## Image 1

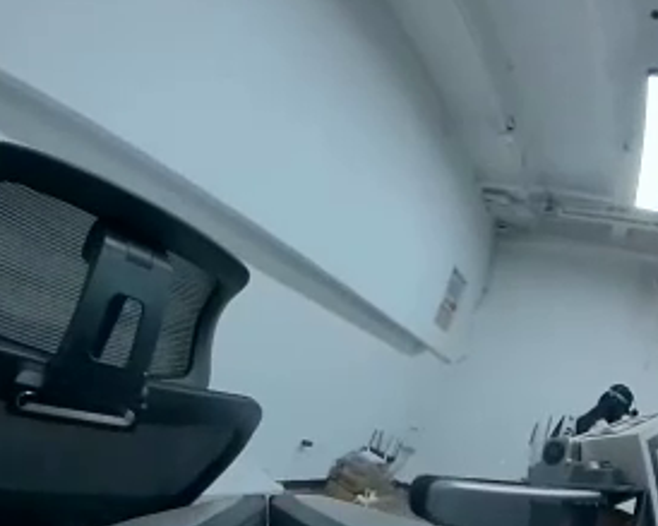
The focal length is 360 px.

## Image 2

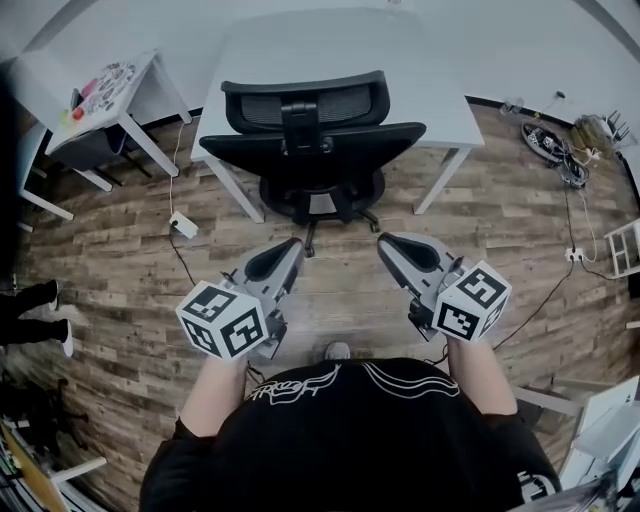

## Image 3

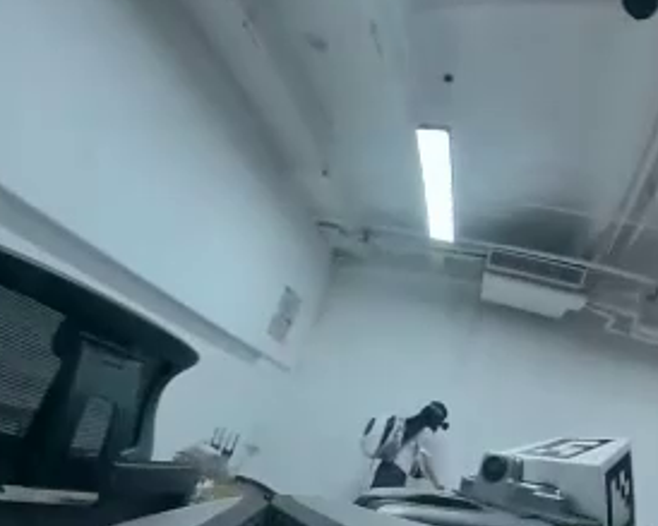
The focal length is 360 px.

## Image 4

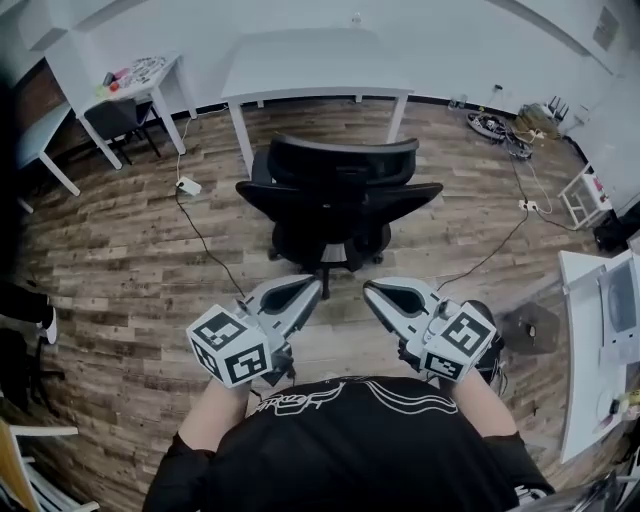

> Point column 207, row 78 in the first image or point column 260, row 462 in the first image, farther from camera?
point column 260, row 462 in the first image
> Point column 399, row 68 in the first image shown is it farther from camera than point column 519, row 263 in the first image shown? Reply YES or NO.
NO
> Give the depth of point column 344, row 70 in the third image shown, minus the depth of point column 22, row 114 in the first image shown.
158 cm
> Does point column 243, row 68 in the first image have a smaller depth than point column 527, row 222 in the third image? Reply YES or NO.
YES
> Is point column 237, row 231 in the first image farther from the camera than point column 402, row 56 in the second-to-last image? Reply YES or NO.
NO
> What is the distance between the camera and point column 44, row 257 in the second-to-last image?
approximately 155 cm
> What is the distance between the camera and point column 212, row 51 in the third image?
approximately 230 cm
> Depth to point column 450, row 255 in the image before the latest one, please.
approximately 363 cm
